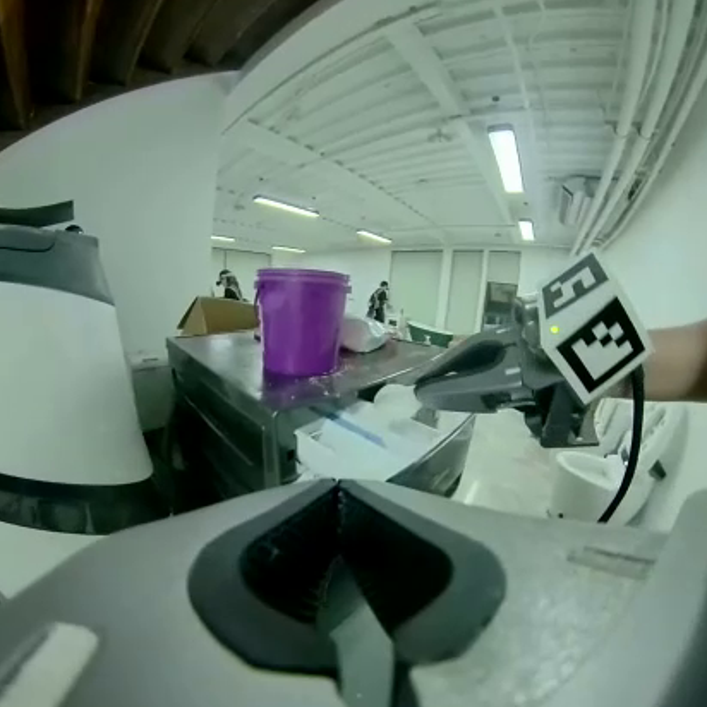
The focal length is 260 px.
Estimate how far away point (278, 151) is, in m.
2.427
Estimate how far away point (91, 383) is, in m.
0.254
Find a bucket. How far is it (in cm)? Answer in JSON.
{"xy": [301, 304], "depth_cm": 38.0}
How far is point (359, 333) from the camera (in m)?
0.580
